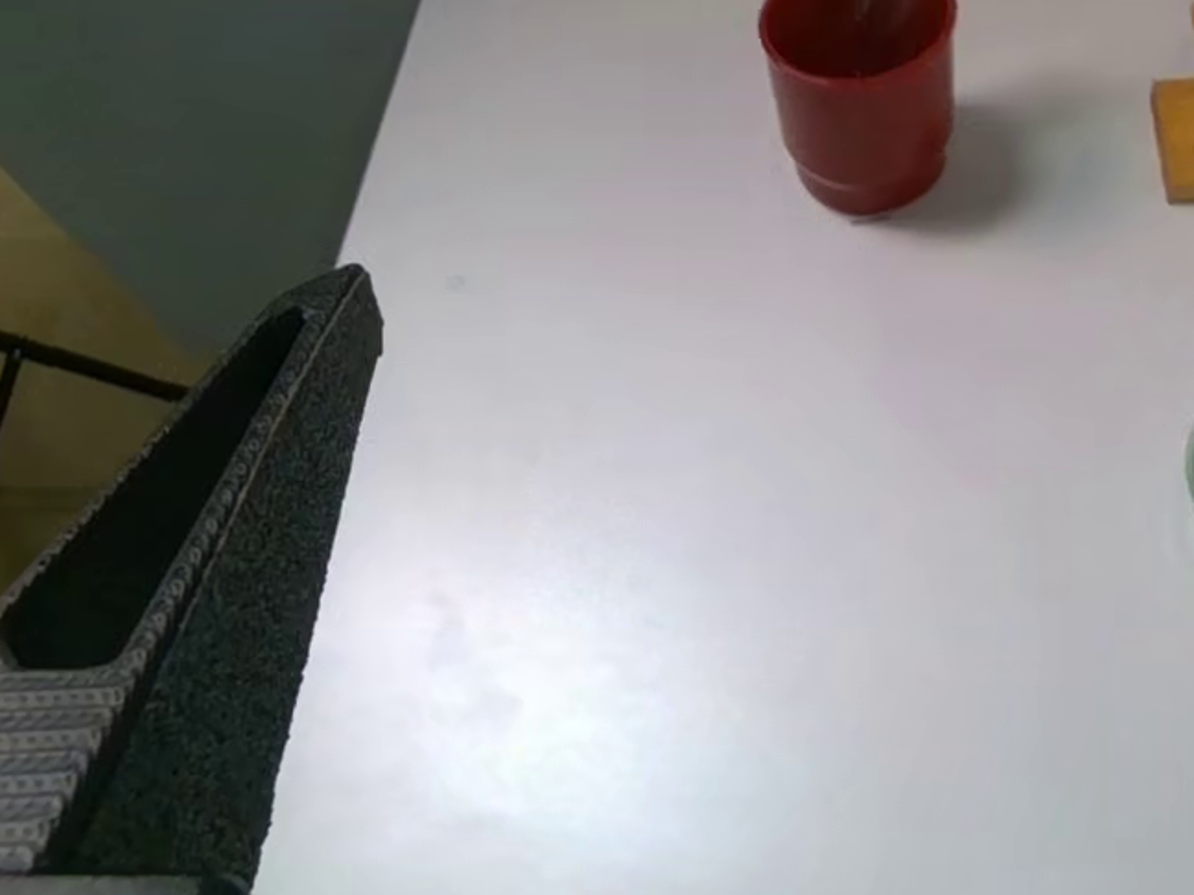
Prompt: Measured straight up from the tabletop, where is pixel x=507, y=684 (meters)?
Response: Approximately 0.000 m

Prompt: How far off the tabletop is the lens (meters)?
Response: Approximately 0.424 m

